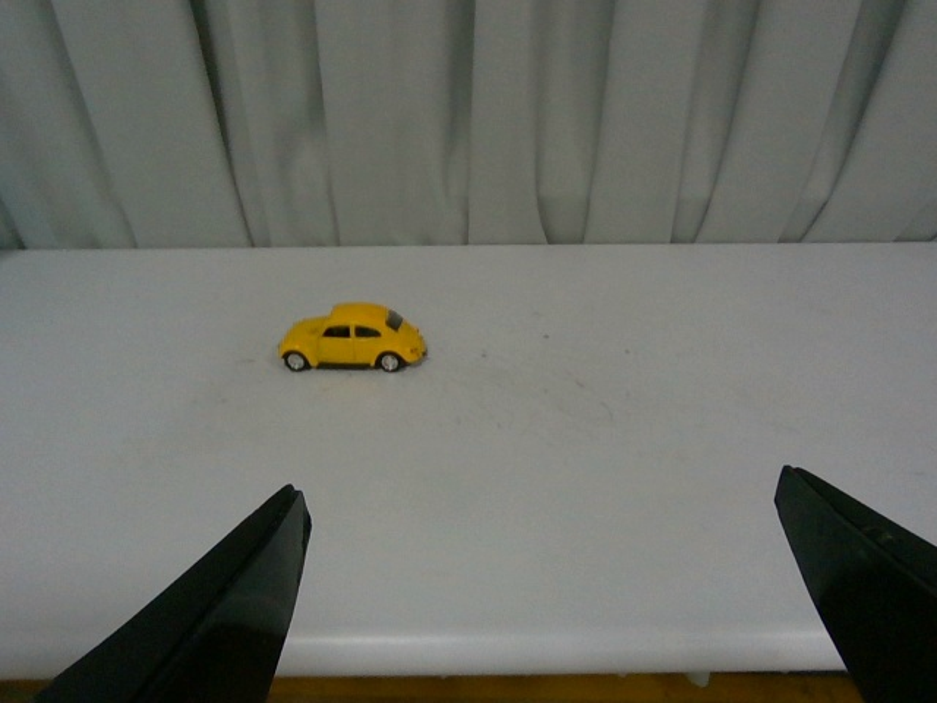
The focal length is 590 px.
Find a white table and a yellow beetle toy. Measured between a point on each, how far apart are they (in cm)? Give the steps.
White table: at (615, 441), depth ≈ 44.5 cm
Yellow beetle toy: at (353, 341), depth ≈ 45.4 cm
Offset in the image plane ≈ 21.6 cm
Depth offset = 45.4 - 44.5 = 0.9 cm
Distance = √(offset in the image plane² + depth offset²) = √(21.6² + 0.9²) = 21.6 cm
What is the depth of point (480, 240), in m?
0.669
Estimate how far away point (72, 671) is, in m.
0.065
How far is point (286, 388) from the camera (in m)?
0.505
